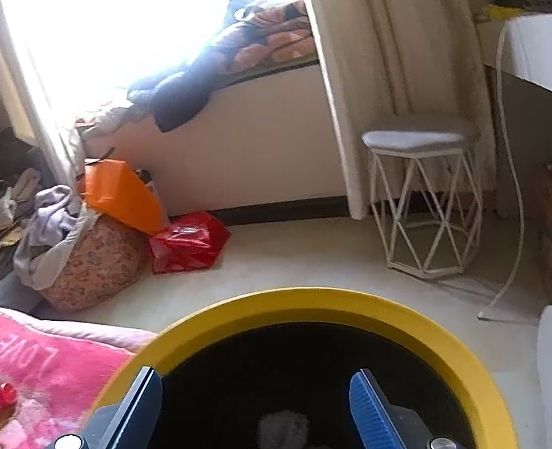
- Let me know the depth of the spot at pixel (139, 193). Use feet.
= 5.0
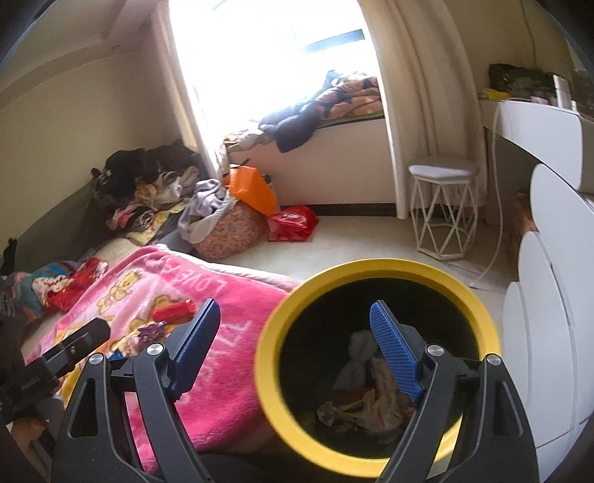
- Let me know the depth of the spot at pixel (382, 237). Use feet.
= 4.2
